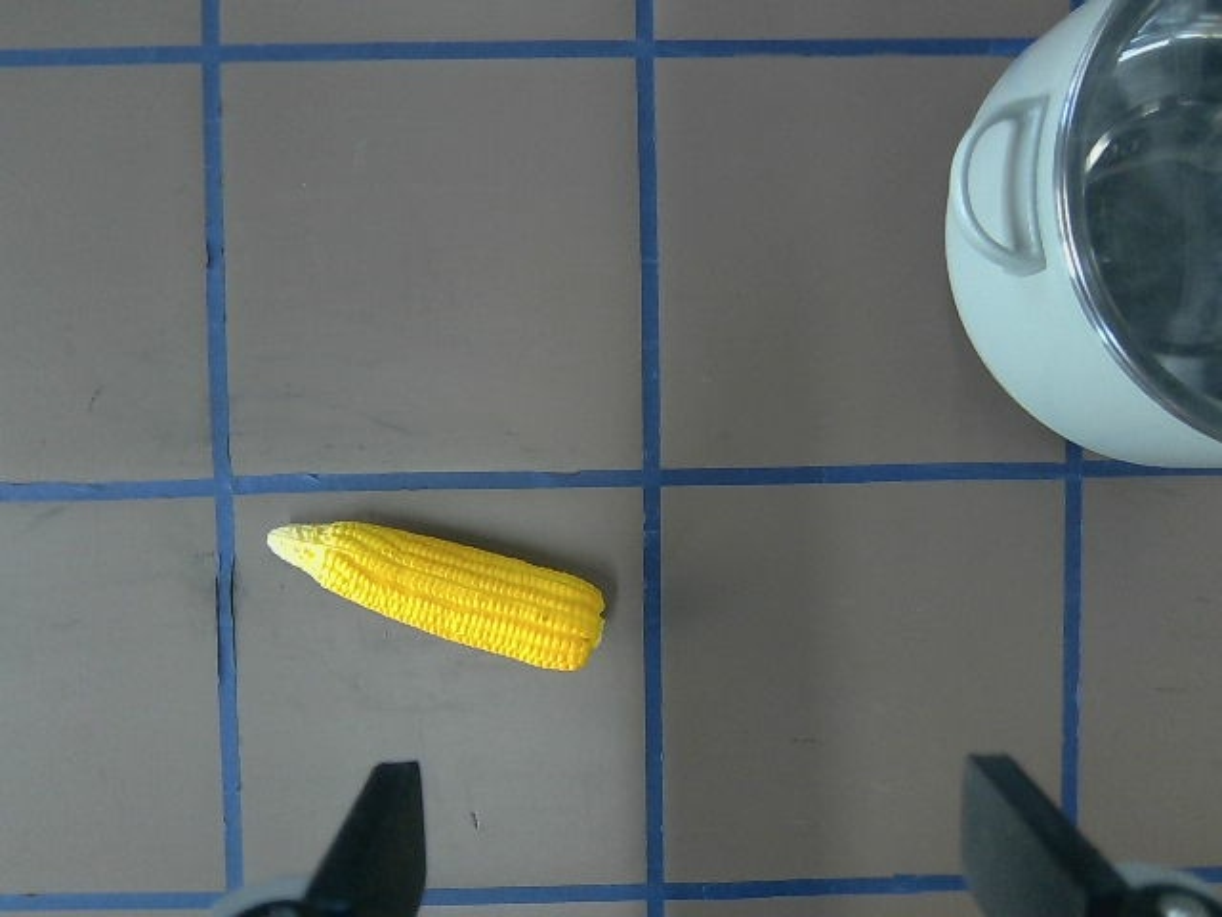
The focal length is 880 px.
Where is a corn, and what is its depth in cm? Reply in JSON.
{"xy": [537, 616], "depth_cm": 45.2}
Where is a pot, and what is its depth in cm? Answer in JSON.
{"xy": [1083, 211], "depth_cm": 36.1}
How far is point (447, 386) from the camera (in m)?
0.49
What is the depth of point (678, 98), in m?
0.49
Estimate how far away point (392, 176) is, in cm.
48.8
